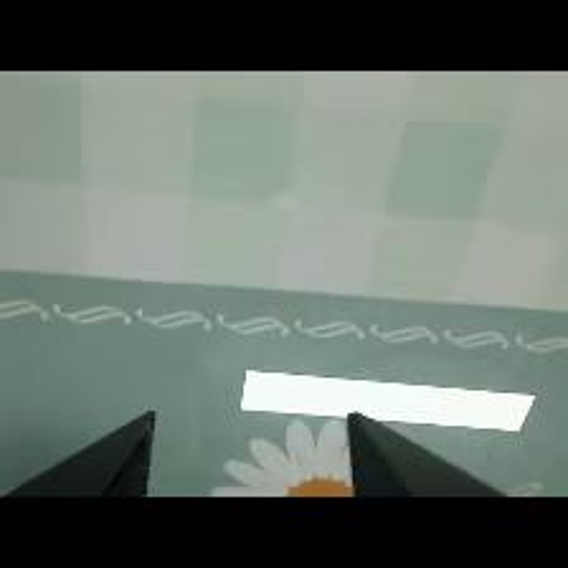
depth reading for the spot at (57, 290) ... 25.6 centimeters.
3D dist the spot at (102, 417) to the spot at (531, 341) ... 21.7 centimeters.
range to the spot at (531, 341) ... 28.8 centimeters.
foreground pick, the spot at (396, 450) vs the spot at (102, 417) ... The spot at (396, 450).
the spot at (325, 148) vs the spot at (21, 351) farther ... The spot at (21, 351).
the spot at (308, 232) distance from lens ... 25.2 centimeters.
